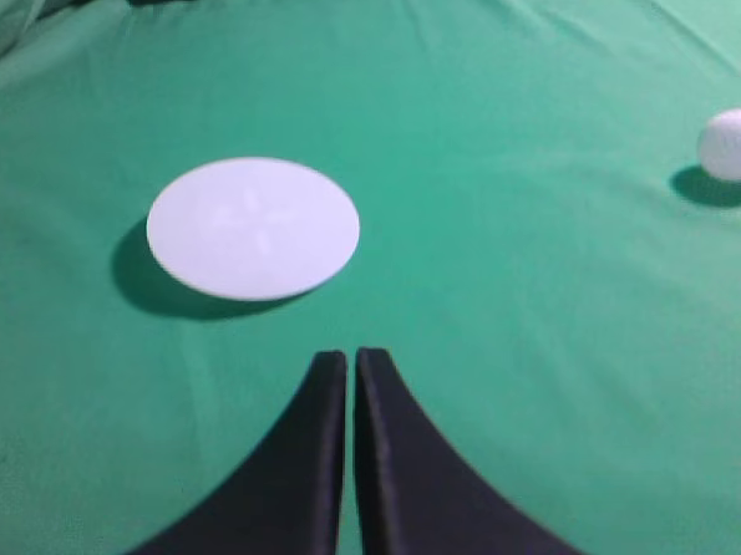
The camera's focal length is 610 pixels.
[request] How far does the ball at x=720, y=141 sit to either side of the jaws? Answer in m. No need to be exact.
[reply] 0.20m to the right
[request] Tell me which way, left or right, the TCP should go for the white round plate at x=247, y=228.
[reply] left
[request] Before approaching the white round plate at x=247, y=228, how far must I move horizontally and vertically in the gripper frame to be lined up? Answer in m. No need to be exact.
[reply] 0.06m to the left, 0.05m down
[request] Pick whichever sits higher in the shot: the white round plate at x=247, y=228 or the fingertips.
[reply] the white round plate at x=247, y=228
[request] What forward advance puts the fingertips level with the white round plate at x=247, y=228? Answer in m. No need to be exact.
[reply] 0.22m
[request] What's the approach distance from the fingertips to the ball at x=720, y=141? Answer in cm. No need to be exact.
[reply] 23cm
